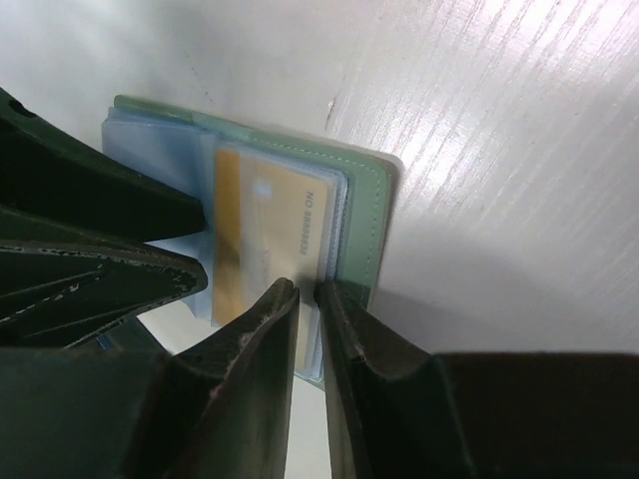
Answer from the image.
Could you estimate how far the gold credit card at (270, 205) is from the fingertips of the gripper? Tell me briefly. -> The gold credit card at (270, 205) is 35 millimetres away.
